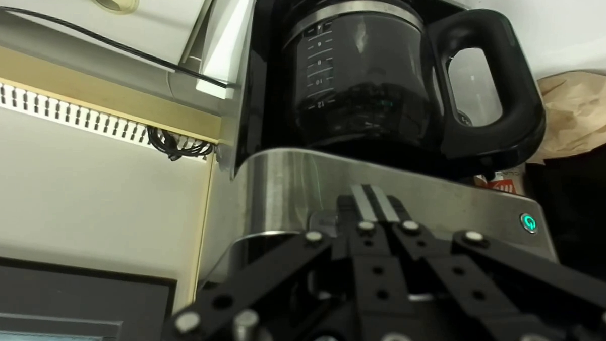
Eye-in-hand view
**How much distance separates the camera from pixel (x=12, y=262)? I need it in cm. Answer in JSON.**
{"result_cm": 45.1}

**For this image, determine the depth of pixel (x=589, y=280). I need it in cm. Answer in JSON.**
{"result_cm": 10.3}

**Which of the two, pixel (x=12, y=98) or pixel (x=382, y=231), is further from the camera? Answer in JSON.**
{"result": "pixel (x=12, y=98)"}

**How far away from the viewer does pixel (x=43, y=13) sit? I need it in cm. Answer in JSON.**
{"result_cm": 54.4}

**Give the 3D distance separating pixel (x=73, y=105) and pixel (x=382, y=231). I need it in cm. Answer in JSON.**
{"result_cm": 53.1}

